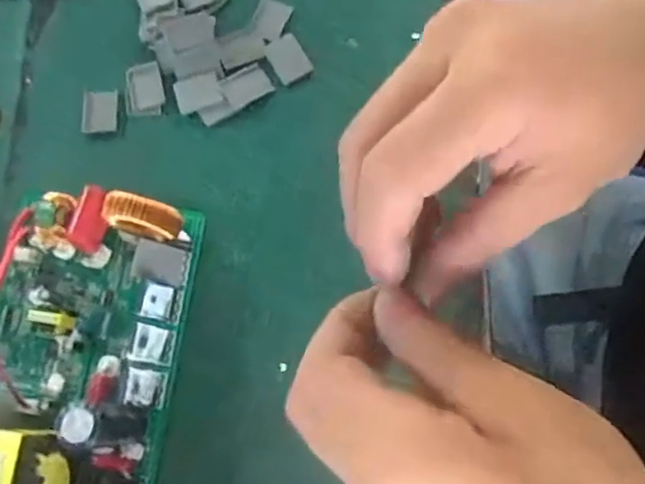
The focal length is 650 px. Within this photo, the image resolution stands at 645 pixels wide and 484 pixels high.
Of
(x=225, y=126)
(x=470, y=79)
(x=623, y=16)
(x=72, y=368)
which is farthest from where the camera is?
(x=225, y=126)

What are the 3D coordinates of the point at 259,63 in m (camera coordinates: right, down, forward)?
(-0.034, -0.096, 0.349)

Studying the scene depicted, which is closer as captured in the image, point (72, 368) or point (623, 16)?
point (623, 16)

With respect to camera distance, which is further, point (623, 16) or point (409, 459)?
point (623, 16)

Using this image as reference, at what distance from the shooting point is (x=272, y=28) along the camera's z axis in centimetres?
35.2

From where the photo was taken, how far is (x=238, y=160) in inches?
13.16

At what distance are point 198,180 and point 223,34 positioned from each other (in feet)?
0.274

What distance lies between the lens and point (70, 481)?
276 millimetres

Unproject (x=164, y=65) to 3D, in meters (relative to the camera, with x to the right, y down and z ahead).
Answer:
(-0.084, -0.094, 0.346)

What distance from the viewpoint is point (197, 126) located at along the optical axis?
34.1 centimetres

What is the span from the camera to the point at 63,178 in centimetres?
33.8

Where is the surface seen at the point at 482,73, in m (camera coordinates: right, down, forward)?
(0.044, -0.047, 0.179)

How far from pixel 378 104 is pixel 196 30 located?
0.605 feet

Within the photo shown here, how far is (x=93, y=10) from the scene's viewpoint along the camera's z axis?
1.187 feet

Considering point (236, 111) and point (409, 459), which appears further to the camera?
point (236, 111)

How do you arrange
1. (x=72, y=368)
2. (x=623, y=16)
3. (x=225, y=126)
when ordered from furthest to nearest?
(x=225, y=126), (x=72, y=368), (x=623, y=16)

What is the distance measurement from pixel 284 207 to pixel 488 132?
0.529 feet

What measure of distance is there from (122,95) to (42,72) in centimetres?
4.8

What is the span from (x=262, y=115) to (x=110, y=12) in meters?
0.108

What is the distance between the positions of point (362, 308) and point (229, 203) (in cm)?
13.2

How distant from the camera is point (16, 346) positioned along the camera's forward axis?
1.018ft

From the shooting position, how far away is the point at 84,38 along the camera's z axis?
0.358 meters

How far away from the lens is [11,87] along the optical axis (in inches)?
13.85
